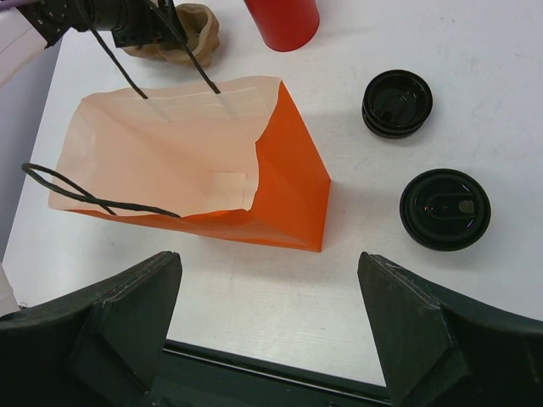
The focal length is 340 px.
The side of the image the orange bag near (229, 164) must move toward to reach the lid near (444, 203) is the right.
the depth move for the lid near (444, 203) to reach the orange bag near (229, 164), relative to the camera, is farther
